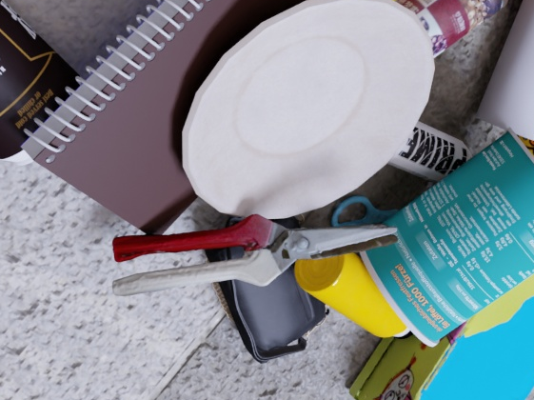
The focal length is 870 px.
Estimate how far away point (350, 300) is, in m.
0.658
